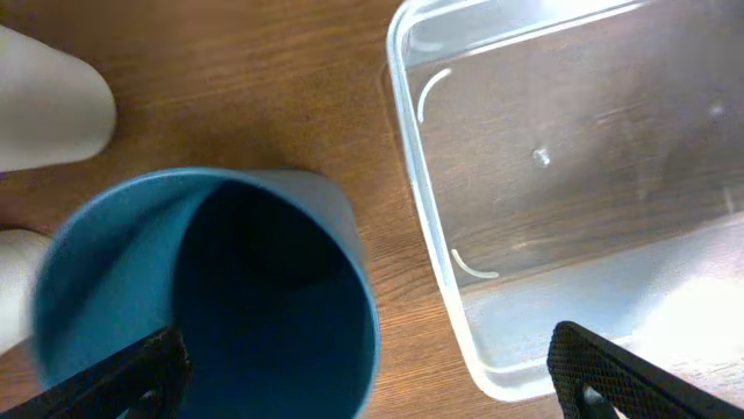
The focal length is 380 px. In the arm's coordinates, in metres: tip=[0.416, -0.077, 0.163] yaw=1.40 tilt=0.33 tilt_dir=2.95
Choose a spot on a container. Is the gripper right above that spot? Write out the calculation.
Container: at (570, 98)
Going straight down, the gripper lands at: (370, 228)
Offset right in the picture ≈ 0.135 m
Offset up in the picture ≈ 0.090 m
Picture right, in the arm's axes = (cos(yaw), sin(yaw)) = (cos(1.40), sin(1.40)) = (0.170, 0.985)
Picture up, in the arm's axes = (-sin(yaw), cos(yaw)) = (-0.985, 0.170)
Move = offset right × picture right + offset up × picture up = 0.135 × (0.170, 0.985) + 0.090 × (-0.985, 0.170) = (-0.066, 0.148) m
Target = tip + move = (0.416, -0.077) + (-0.066, 0.148) = (0.350, 0.071) m
Distance to move = √((-0.066)² + 0.148²) = 0.162 m
Lined up (within 0.02 m)? 0.162 ≥ 0.02, so no
